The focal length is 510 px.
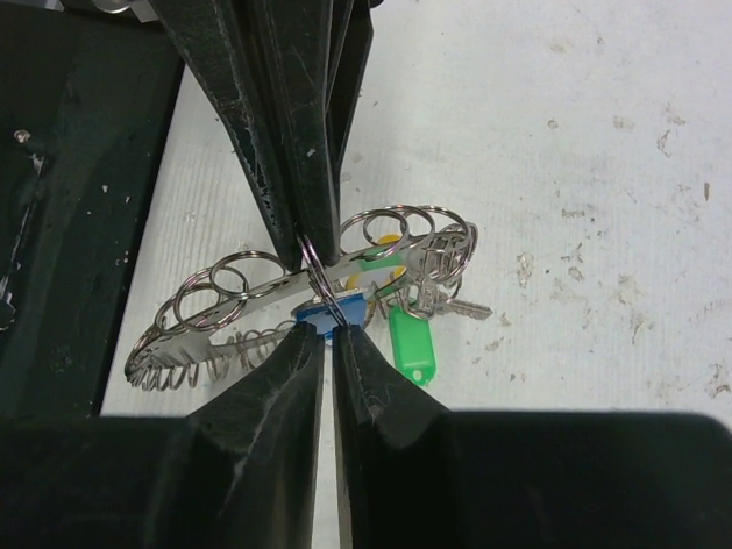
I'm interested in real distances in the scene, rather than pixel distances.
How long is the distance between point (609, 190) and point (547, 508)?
0.339m

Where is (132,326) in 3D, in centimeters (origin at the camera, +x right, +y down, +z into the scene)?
(-13.0, 2.9, 27.2)

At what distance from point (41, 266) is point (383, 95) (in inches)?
9.00

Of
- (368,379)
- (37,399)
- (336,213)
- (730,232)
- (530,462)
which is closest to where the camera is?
(530,462)

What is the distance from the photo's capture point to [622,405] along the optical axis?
301 mm

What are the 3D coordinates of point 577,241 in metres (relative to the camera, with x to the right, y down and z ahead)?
(0.131, -0.021, 0.320)

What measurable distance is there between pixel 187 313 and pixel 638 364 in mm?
265

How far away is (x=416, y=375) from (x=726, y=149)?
0.866 feet

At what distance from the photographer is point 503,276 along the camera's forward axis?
1.011 ft

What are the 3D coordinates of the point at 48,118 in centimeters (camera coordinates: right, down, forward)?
(-19.1, -9.4, 29.0)

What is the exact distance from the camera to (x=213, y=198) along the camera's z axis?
294 millimetres

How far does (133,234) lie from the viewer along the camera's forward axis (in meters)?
0.284

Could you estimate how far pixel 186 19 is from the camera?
0.329ft

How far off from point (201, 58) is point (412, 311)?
0.672 feet

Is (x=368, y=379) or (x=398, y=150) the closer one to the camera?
(x=368, y=379)

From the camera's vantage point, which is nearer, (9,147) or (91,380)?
(91,380)

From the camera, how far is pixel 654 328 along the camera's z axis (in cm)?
31.4

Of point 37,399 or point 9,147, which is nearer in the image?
point 37,399

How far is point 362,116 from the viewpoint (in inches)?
12.55

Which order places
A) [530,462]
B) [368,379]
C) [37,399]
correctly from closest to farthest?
[530,462]
[368,379]
[37,399]

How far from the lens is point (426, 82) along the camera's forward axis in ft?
1.084

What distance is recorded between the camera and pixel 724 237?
0.335m

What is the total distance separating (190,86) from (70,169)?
0.088m
